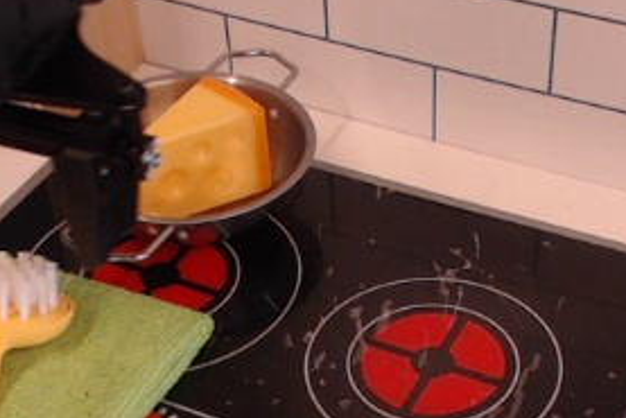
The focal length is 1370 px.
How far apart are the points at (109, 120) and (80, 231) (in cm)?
4.0
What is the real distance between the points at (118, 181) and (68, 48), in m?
0.04
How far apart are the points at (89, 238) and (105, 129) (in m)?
0.04
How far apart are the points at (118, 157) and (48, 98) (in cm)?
2.7
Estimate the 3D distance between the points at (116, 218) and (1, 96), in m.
0.06
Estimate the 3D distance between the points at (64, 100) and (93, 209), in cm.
3.6
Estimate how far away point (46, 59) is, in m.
0.41
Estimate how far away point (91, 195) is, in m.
0.42
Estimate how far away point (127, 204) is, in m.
0.45
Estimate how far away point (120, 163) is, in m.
0.41
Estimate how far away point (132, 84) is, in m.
0.40
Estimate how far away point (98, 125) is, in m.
0.41
